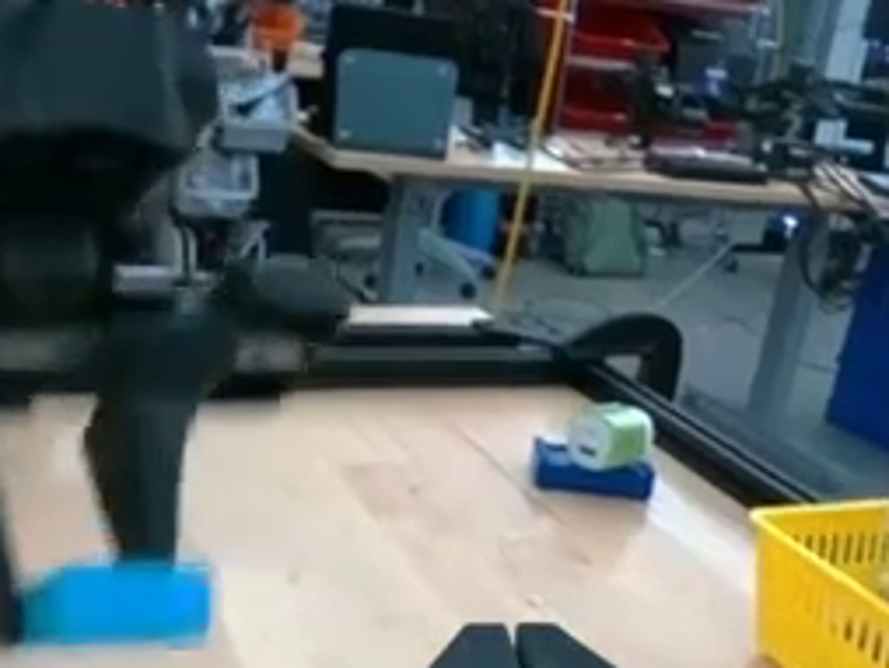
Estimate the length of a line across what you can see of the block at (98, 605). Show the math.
Real size ≈ 4.3 cm
Endpoints: (22, 605), (208, 605)
Apparent size = 208 - 22 = 186 px
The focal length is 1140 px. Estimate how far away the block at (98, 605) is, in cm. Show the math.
Distance = focal length × real size / apparent size = 1140 × 4.3 / 186 = 26.4 cm
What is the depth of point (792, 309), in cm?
286.1
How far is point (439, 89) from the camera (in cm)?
213.7
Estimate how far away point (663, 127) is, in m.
2.754
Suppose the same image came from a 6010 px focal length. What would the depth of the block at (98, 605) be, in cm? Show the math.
Distance = focal length × real size / apparent size = 6010 × 4.3 / 186 = 138.9 cm
